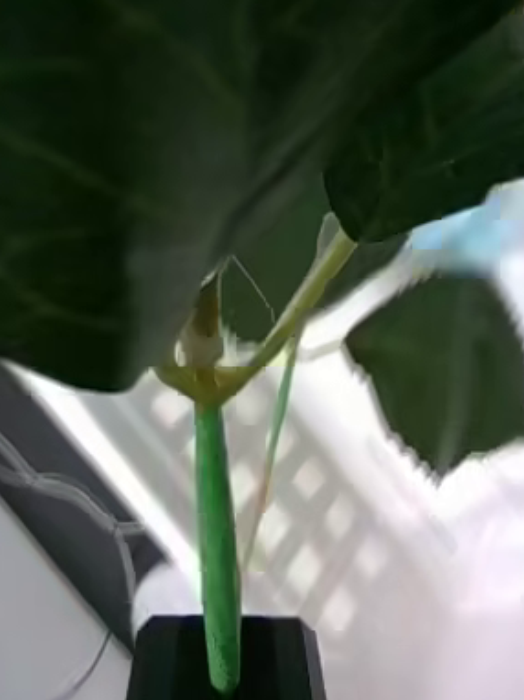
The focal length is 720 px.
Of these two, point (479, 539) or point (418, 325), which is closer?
point (418, 325)

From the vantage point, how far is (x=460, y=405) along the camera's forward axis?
0.34 metres

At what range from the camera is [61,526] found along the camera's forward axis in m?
1.93

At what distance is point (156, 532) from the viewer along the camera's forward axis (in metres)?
0.33

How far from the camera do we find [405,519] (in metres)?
0.39

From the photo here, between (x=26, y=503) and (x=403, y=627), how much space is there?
1.76 metres

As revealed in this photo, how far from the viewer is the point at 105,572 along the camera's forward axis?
6.285 feet

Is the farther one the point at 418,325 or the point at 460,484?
the point at 460,484

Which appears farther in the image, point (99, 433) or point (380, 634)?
point (380, 634)

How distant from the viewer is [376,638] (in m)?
0.36

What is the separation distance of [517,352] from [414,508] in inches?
4.23

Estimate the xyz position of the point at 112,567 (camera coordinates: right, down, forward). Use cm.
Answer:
(-38.4, 55.4, 188.8)

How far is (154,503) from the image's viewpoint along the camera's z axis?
12.64 inches

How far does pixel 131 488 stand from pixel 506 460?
0.18 m

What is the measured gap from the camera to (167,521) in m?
0.32

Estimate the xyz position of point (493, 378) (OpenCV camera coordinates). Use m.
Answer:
(0.104, 0.012, 0.330)

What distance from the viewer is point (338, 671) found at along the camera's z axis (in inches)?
13.39

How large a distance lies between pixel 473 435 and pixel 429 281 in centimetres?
7.6

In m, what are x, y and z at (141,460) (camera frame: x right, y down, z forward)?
(-0.054, 0.049, 0.325)

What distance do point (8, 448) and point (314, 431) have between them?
5.502 feet

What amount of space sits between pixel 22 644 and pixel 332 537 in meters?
1.68
